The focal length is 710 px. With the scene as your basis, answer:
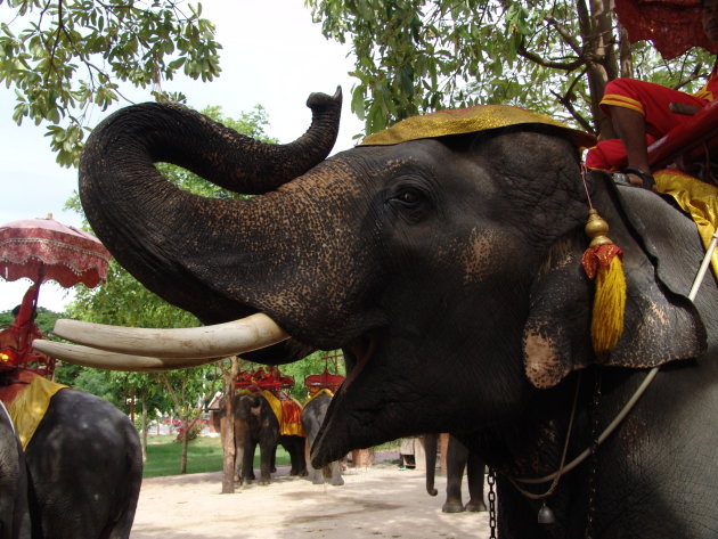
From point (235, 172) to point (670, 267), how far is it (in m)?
1.04

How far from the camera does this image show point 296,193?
157cm

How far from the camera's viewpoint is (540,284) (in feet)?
5.21

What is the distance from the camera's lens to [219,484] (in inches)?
671

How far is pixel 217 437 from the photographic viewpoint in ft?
175

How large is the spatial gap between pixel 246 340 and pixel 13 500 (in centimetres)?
395

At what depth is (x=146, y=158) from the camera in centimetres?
154

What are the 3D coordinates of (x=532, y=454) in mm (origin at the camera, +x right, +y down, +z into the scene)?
(404, 429, 1644)

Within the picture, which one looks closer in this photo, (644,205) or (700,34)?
(644,205)

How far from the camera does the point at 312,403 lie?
53.2 ft

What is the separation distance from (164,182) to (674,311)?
45.2 inches

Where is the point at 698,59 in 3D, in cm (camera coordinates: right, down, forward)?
(424, -262, 884)

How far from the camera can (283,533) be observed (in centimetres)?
916

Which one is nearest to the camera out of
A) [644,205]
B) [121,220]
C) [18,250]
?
[121,220]

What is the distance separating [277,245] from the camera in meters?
1.50

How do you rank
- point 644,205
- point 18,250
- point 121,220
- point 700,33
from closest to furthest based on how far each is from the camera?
point 121,220 < point 644,205 < point 700,33 < point 18,250

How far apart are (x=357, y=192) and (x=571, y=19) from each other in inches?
341

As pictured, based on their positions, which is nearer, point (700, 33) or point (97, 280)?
point (700, 33)

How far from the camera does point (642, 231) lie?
166cm

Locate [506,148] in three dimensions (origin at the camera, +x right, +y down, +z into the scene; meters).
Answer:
(0.34, -0.28, 1.65)

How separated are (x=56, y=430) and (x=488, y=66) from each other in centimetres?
471

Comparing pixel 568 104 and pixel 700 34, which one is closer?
pixel 700 34

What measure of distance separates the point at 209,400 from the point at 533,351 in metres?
23.9
